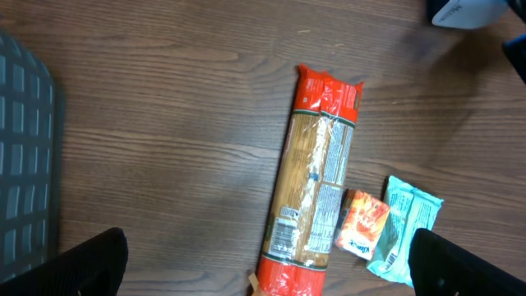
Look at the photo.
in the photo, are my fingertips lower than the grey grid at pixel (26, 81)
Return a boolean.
true
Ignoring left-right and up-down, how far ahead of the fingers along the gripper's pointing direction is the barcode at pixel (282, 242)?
16.4 cm
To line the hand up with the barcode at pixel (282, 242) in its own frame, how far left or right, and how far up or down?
2.1 cm to the right; 16.6 cm down
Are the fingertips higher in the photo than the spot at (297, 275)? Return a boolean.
true
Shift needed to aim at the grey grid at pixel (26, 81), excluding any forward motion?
22.6 cm to the left; 1.9 cm up
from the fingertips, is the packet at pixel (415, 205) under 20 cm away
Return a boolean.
false
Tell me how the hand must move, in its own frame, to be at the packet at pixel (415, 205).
19.9 cm to the right; 14.8 cm down; 21.0 cm forward
